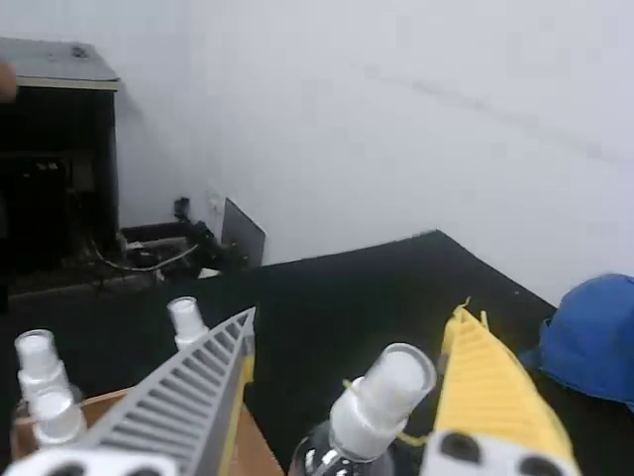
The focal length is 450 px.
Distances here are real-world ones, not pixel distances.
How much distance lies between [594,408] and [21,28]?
1.78m

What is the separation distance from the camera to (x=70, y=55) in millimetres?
1533

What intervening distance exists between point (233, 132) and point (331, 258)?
839mm

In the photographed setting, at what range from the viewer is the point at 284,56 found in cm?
113.5

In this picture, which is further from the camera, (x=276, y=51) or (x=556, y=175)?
(x=276, y=51)

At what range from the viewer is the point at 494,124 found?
717mm

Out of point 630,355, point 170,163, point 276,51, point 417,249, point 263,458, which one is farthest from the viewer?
point 170,163

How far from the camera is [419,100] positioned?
32.48 inches

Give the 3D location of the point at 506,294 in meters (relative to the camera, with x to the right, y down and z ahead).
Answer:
(0.310, 0.094, 0.701)

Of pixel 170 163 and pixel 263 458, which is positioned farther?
pixel 170 163

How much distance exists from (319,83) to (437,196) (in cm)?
40.7

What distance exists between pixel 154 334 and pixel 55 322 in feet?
0.35

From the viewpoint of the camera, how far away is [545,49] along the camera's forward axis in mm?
632

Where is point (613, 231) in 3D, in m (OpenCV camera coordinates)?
(0.411, -0.002, 0.605)

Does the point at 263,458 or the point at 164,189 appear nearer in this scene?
the point at 263,458

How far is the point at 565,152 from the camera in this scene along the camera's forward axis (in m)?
0.64

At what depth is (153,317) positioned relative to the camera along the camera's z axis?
0.53 meters

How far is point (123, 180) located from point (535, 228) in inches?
58.75

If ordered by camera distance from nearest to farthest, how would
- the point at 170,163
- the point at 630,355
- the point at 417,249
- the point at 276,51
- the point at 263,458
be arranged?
the point at 263,458 < the point at 630,355 < the point at 417,249 < the point at 276,51 < the point at 170,163

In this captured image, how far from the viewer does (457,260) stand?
0.77 meters

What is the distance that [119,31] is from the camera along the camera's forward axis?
154.1 centimetres

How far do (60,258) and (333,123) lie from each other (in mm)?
1165

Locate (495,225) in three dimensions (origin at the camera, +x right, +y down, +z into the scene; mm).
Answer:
(313, -13, 748)
